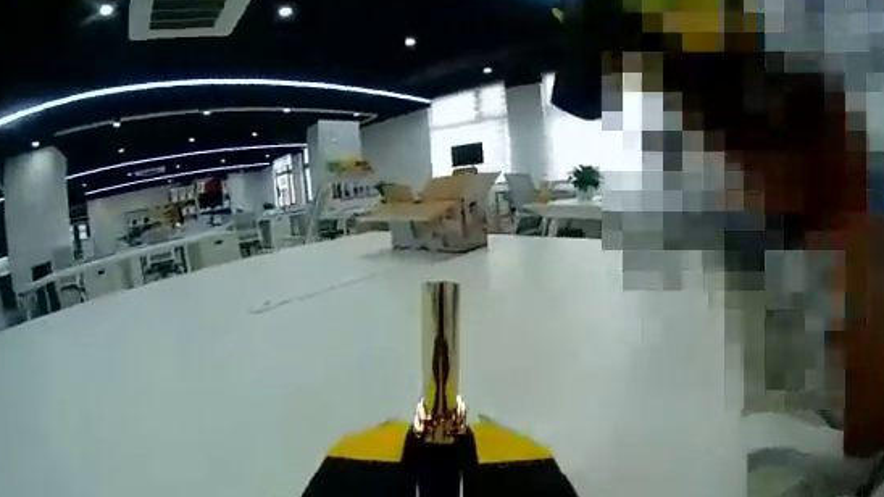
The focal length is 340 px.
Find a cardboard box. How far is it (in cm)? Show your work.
Position in the image: (442, 217)
Endpoints: (373, 213), (486, 213)
Apparent span = 486 - 373 = 113 px
True span: about 27.4 cm
Depth = focal length * true span / apparent span = 340 * 27.4 / 113 = 82.4 cm
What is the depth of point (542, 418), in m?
0.20
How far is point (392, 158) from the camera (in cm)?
605.6
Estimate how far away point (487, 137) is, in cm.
495.7
